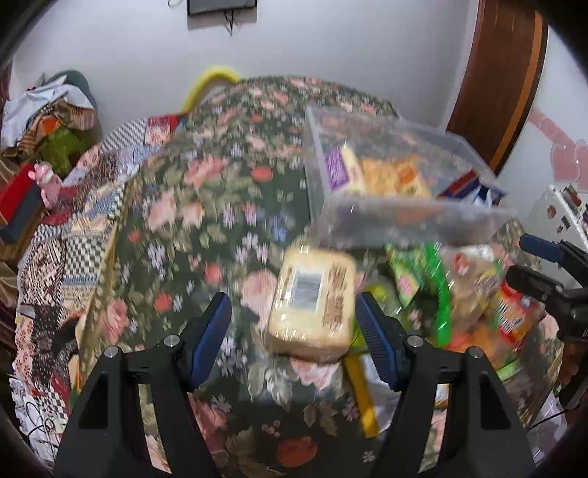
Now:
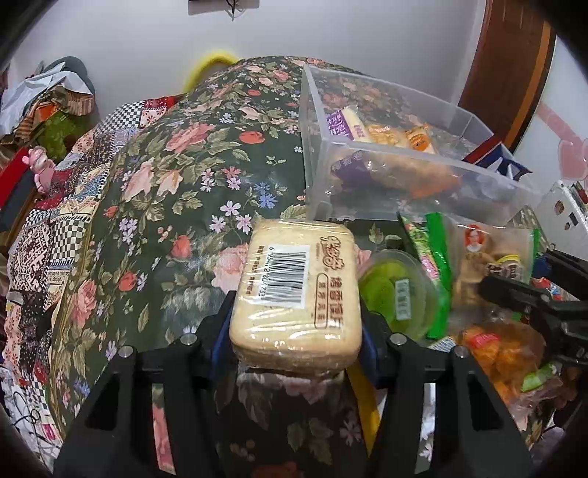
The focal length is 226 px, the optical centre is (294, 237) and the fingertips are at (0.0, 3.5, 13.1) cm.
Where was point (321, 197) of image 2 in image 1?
[323, 230]
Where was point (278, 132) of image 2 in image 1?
[284, 167]
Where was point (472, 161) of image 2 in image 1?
[452, 193]
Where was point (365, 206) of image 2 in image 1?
[359, 236]
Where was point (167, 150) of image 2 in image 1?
[186, 183]
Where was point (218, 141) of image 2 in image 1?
[233, 177]
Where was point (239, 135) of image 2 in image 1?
[251, 172]
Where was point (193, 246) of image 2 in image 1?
[222, 273]
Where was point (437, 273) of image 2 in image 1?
[411, 292]
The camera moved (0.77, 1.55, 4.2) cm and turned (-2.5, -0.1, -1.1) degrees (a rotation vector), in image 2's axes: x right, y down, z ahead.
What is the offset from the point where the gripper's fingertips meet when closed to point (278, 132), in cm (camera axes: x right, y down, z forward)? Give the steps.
Match in image 1: (284, 167)
Lens distortion: too large to triangulate
Estimated depth ≈ 23.7 cm
Right of the camera ≈ -1.9 cm
Down from the camera ≈ -12.0 cm
From the fingertips = (right, down, depth) - fingertips = (-1.9, -12.0, 23.7) - (0.0, 3.5, 13.1) = (-1.9, -15.5, 10.6) cm
If I closed now, would that point be between the fingertips? no
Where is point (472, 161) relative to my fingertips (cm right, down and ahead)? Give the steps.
Match in image 1: (452, 193)
Lens distortion: too large to triangulate
Estimated depth ≈ 15.2 cm
Right of the camera ≈ 16.4 cm
Down from the camera ≈ -7.0 cm
From the fingertips = (right, down, depth) - fingertips = (16.4, -7.0, 15.2) - (0.0, 3.5, 13.1) = (16.4, -10.5, 2.1) cm
If I closed now, would that point be between the fingertips? no
